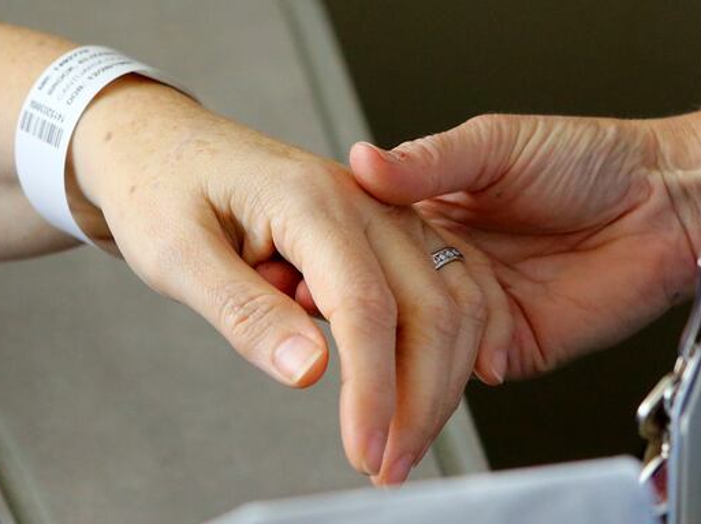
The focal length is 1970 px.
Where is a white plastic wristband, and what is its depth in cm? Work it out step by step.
Position in the image: (62, 122)
Endpoints: (32, 205), (97, 45)
Span in the image = √((97 − 32)² + (205 − 45)²) = 173 px
Actual span ≈ 5.2 cm
Distance from the camera = focal length × actual span ÷ span in the image = 1970 × 5.2 ÷ 173 = 59.2 cm
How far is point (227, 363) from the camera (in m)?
0.68
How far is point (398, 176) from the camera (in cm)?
54.5
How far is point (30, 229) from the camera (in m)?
0.63
